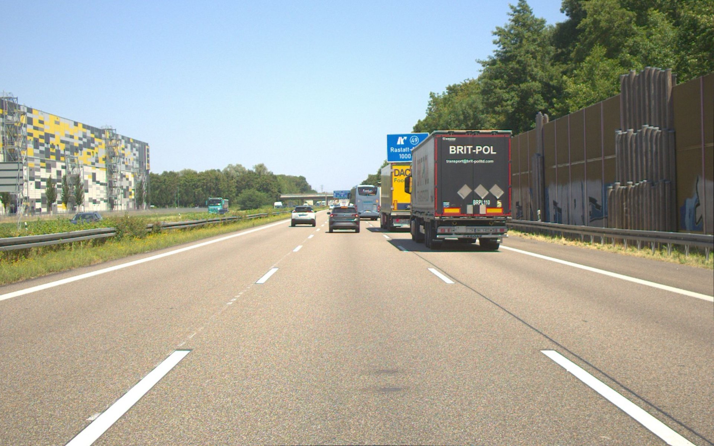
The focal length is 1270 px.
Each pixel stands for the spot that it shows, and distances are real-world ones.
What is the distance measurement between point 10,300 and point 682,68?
124 feet

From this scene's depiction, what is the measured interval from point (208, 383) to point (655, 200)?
40.2 m

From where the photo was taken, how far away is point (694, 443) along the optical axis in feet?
27.3

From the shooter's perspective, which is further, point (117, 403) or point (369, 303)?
point (369, 303)

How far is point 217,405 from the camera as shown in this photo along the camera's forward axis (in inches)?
385

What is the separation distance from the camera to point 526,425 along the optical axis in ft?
29.4

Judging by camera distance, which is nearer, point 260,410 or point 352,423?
point 352,423

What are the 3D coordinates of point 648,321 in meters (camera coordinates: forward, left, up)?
(16.97, -3.91, -1.36)

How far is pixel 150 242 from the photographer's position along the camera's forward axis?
44364mm

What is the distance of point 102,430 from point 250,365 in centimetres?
366

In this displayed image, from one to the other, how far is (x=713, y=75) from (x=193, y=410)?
37550 millimetres

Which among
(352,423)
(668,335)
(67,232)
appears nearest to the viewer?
(352,423)

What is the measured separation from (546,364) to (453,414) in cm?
318

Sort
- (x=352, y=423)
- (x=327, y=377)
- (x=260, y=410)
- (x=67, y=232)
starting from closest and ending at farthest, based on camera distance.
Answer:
(x=352, y=423) → (x=260, y=410) → (x=327, y=377) → (x=67, y=232)

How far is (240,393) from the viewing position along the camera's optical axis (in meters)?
10.4

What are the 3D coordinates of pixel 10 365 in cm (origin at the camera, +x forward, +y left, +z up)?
(1218, 329, -140)

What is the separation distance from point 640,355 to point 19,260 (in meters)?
21.1

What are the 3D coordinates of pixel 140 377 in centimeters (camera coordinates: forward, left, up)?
(1137, 191, -141)

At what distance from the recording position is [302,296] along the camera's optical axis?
853 inches

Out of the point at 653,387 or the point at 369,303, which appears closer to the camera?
the point at 653,387

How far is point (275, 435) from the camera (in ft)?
27.9

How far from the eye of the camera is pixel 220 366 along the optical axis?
1216 cm

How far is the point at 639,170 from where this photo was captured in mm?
50020
